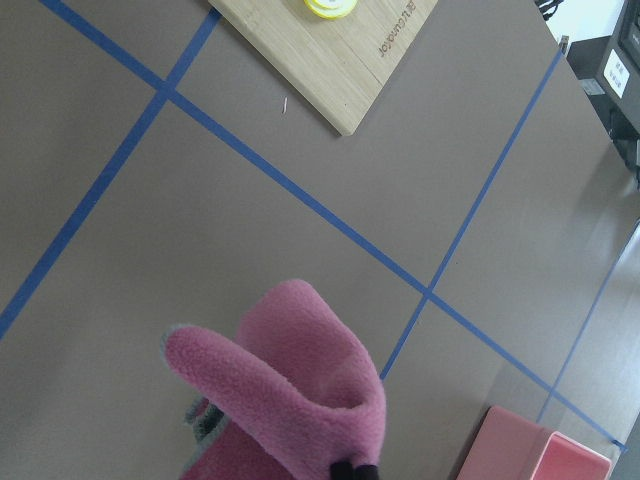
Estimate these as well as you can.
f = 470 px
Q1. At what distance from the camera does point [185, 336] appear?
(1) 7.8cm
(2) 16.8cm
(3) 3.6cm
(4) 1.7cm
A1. 2

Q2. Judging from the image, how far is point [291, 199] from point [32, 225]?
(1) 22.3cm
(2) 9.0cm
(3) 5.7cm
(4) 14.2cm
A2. 1

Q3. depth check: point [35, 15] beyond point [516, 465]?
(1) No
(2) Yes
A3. 1

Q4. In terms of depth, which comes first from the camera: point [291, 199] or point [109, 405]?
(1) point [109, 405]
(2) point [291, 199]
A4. 1

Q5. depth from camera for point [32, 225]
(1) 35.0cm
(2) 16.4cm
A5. 1

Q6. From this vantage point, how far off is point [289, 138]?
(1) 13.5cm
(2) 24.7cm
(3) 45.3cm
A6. 3

